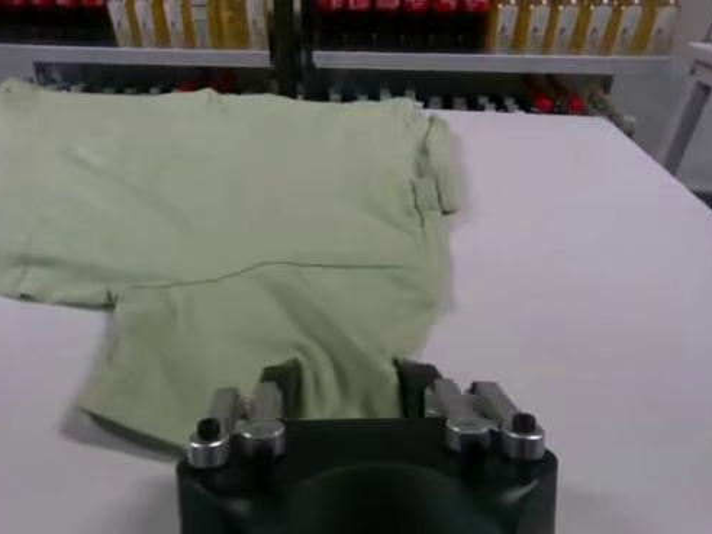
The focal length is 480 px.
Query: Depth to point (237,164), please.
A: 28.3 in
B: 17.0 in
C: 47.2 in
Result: B: 17.0 in
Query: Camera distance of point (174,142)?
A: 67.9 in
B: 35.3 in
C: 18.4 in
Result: C: 18.4 in
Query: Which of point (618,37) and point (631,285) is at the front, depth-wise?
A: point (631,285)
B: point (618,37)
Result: A: point (631,285)
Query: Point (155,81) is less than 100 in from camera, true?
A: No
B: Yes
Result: B: Yes
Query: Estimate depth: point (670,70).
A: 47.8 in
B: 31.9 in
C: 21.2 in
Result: A: 47.8 in
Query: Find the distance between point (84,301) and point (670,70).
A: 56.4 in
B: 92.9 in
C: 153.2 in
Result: A: 56.4 in
